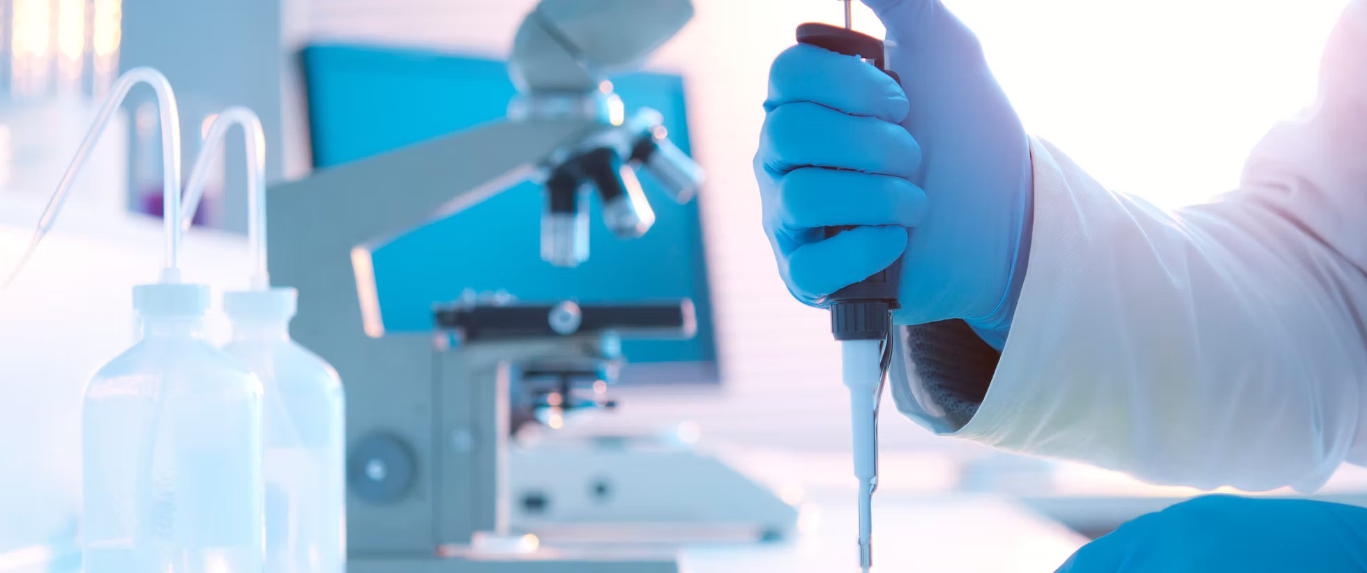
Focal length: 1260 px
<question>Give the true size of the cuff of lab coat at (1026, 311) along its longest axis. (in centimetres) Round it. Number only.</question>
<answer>12</answer>
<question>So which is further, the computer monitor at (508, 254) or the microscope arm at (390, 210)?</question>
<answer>computer monitor</answer>
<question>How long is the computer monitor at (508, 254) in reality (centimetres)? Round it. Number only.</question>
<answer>51</answer>
